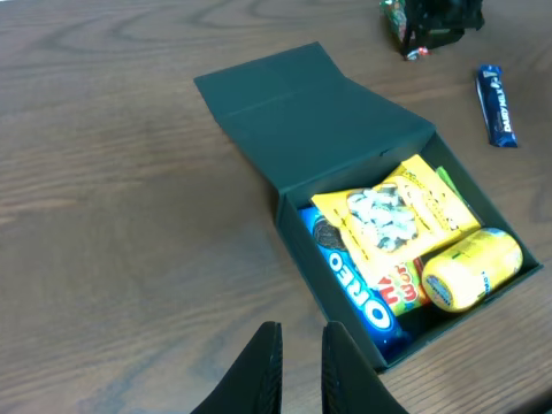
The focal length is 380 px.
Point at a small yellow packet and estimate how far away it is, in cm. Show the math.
Location: (400, 219)
Opposite edges: (381, 183), (416, 256)
Size in the image = √((416 − 381)² + (256 − 183)²) = 81 px
Real size ≈ 8.9 cm
Distance from the camera = focal length × real size ÷ size in the image = 380 × 8.9 ÷ 81 = 41.8 cm
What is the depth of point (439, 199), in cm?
42.2
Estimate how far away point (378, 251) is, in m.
0.368
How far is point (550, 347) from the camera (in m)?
0.411
